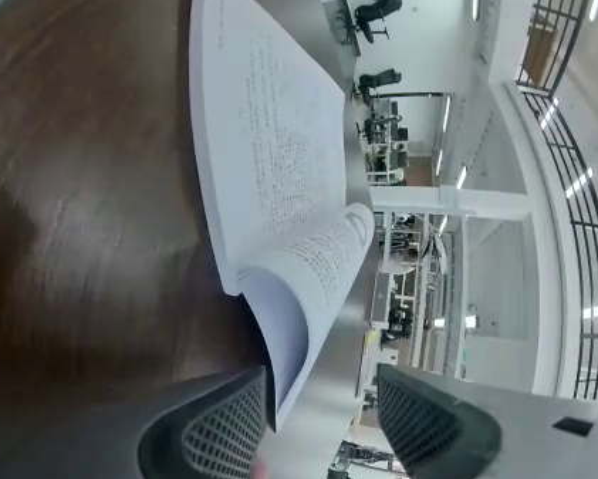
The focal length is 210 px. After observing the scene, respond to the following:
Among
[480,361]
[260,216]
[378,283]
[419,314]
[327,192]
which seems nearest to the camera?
[260,216]

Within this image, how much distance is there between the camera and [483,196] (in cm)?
188.2

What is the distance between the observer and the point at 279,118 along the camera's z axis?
6.34 inches

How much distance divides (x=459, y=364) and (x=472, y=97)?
5.16 metres

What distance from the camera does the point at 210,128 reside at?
4.19 inches

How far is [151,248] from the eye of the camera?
3.33 inches

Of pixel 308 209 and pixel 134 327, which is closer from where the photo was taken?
pixel 134 327

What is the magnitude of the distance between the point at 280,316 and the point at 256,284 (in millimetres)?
22

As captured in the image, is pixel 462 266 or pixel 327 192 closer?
pixel 327 192

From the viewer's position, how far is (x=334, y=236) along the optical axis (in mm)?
174

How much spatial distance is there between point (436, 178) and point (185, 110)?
258.48 inches

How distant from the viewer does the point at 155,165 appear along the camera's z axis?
0.278ft

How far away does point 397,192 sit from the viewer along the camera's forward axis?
7.446 ft

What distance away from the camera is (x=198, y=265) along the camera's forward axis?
108 mm

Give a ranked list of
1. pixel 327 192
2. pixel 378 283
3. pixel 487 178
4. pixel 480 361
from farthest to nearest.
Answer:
pixel 487 178 → pixel 480 361 → pixel 378 283 → pixel 327 192

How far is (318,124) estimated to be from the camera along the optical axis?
0.754ft

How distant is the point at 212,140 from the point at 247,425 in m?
0.14

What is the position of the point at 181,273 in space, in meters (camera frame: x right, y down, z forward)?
(-0.058, 0.016, 0.098)

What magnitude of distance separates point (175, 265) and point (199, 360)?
0.06m

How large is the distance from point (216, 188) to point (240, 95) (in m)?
0.06

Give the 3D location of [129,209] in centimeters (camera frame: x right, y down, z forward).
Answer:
(-6.8, -1.3, 7.6)

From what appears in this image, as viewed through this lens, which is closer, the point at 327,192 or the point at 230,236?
the point at 230,236

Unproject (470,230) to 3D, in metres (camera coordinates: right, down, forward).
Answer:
(3.588, -0.264, 3.717)
